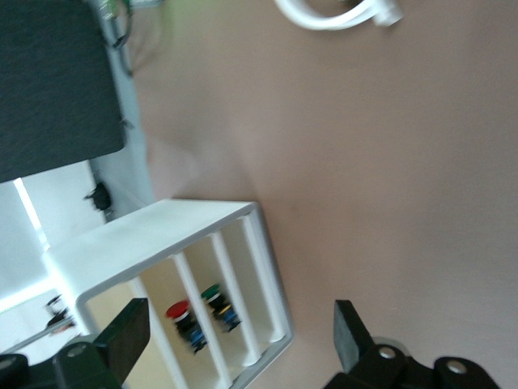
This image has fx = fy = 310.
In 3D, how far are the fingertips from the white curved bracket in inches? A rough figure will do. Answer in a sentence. The fingertips are 11 inches from the white curved bracket.
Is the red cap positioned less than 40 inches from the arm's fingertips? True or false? True.
